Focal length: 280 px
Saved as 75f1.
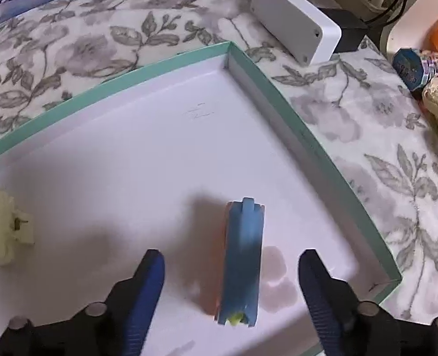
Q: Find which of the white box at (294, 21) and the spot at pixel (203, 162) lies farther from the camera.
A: The white box at (294, 21), I'd say.
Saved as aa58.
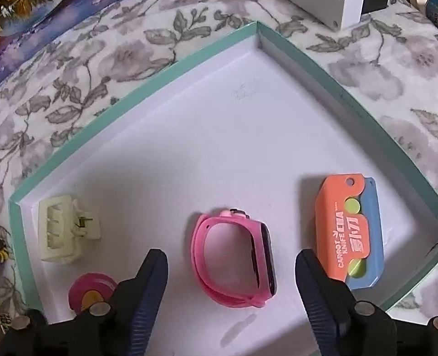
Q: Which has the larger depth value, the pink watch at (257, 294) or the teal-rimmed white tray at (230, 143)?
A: I think the teal-rimmed white tray.
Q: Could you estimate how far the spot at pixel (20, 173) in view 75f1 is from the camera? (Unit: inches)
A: 7.5 in, roughly.
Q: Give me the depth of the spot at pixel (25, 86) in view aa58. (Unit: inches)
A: It's 13.3 in away.
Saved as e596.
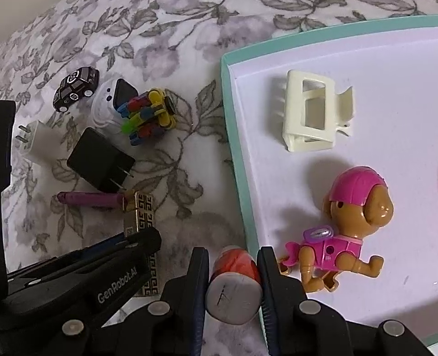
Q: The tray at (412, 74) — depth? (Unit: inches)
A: I'd say 7.0 in.
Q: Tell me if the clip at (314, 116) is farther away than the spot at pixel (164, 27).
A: nope
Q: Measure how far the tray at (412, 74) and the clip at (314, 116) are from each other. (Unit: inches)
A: The distance is about 4.2 in.
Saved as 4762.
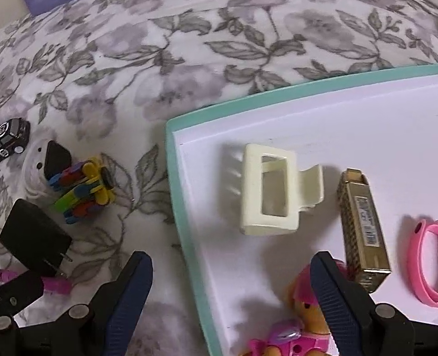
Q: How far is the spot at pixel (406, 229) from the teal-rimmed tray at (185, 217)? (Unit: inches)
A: ~6.0 in
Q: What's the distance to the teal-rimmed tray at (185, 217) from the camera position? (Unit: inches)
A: Close to 6.5 in.
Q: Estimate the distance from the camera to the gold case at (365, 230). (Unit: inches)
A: Close to 4.9 in.
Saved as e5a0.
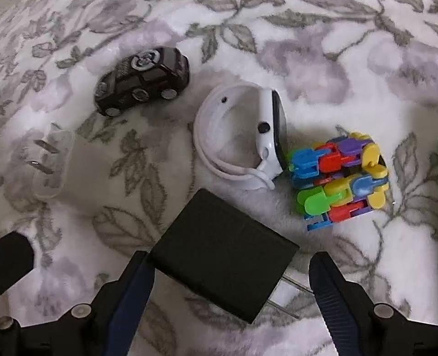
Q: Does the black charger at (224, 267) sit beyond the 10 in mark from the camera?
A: nope
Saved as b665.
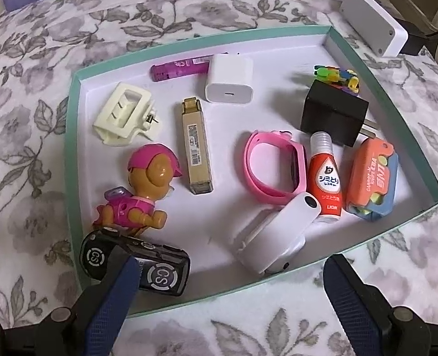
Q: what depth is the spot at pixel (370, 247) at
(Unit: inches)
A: It's roughly 7.8 in from the lens.
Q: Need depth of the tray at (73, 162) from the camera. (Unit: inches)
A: About 8.2 in.
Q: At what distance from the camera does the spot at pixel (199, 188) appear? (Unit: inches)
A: I'd estimate 8.1 in.
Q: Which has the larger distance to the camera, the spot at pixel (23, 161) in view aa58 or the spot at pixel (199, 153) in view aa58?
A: The spot at pixel (23, 161) in view aa58, by depth.
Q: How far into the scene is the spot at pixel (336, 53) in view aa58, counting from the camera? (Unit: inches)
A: About 8.7 in from the camera.
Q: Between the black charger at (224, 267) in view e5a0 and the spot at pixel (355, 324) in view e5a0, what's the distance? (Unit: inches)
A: That's roughly 2.3 in.
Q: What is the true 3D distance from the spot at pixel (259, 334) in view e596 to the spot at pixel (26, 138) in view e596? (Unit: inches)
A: It's about 11.5 in.
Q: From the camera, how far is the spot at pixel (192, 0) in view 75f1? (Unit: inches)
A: 11.6 in, roughly.
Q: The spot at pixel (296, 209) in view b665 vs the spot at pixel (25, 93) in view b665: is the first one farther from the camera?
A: nope
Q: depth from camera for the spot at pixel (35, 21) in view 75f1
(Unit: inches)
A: The spot at pixel (35, 21) in view 75f1 sits about 11.1 in away.
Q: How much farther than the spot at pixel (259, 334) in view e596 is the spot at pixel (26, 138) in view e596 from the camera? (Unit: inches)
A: I'd say 3.4 in.
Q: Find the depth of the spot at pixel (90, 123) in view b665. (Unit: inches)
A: 9.7 in or so.
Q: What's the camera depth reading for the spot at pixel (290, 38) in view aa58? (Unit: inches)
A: I'd say 9.4 in.
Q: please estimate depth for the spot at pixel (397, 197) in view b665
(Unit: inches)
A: Roughly 8.4 in.
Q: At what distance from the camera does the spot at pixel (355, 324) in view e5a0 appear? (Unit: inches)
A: The spot at pixel (355, 324) in view e5a0 sits about 2.6 in away.
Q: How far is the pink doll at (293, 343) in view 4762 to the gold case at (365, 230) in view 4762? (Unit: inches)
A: Looks like 2.7 in.
